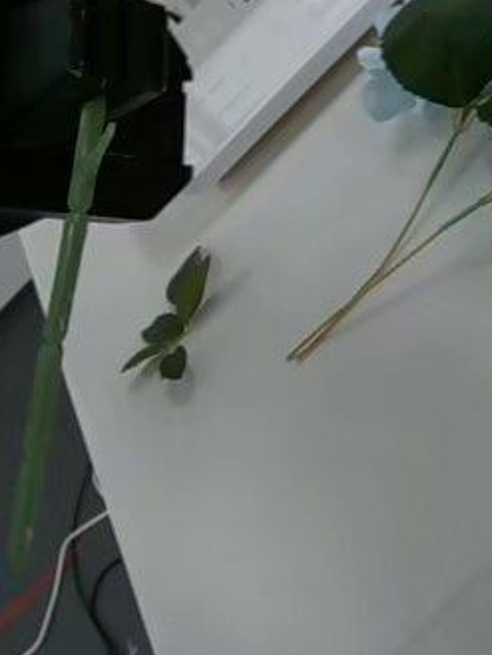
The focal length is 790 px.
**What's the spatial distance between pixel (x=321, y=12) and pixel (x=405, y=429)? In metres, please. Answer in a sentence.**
The Euclidean distance from pixel (x=321, y=12) to pixel (x=405, y=429) measures 0.518 metres.

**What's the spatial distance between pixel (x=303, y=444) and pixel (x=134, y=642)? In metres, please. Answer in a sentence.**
The Euclidean distance from pixel (x=303, y=444) to pixel (x=134, y=642) measures 1.238 metres.

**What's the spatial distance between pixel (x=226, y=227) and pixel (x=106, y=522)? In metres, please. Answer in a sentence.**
The Euclidean distance from pixel (x=226, y=227) to pixel (x=106, y=522) measures 1.295 metres.

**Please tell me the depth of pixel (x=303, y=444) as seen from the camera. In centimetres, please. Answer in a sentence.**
Relative to the camera, pixel (x=303, y=444) sits at a depth of 50.9 centimetres.

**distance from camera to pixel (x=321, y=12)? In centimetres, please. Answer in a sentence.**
Pixel (x=321, y=12) lies at roughly 80.6 centimetres from the camera.

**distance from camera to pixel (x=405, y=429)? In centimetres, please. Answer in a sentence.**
In this image, the depth of pixel (x=405, y=429) is roughly 46.4 centimetres.

